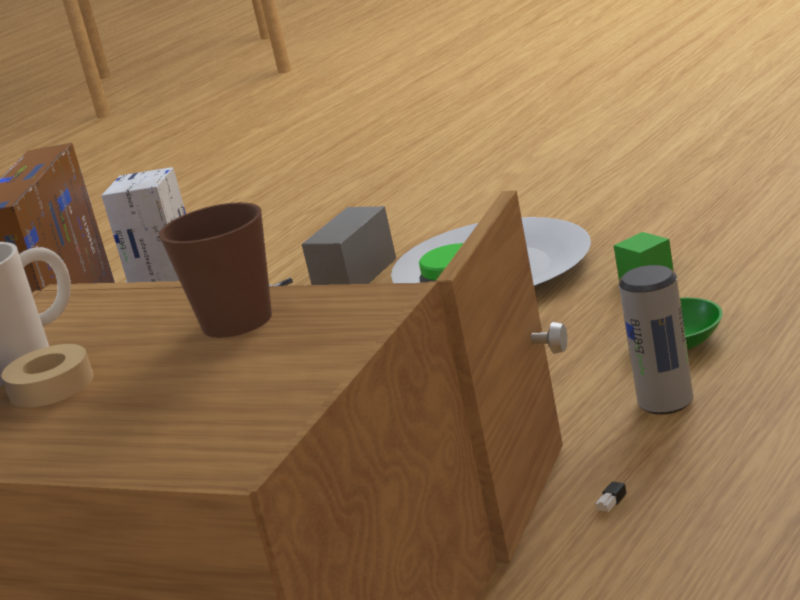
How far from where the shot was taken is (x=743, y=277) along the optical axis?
5.240ft

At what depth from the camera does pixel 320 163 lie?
2322 millimetres

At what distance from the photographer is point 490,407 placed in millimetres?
1149

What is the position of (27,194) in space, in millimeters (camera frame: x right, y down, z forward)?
(-378, -107, 1460)

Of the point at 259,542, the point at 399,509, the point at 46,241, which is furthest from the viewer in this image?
the point at 46,241

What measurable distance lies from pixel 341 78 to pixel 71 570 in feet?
6.50

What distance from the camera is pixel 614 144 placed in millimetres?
2110

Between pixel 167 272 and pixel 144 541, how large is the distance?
821mm

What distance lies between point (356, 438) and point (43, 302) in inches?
15.20

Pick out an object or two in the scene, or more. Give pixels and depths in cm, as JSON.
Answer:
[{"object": "mug", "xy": [20, 303], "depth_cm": 106.8}, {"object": "block", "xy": [350, 247], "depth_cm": 176.3}]

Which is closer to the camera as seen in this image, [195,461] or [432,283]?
[195,461]

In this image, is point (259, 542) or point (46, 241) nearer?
point (259, 542)

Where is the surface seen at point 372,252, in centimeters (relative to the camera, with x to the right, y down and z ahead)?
(-3.5, -6.0, 181.0)

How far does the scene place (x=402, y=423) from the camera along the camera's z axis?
1024 mm

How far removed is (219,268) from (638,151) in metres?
1.14

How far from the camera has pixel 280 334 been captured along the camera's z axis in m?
1.05

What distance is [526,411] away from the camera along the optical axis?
4.054 feet

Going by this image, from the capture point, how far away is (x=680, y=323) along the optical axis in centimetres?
132.6
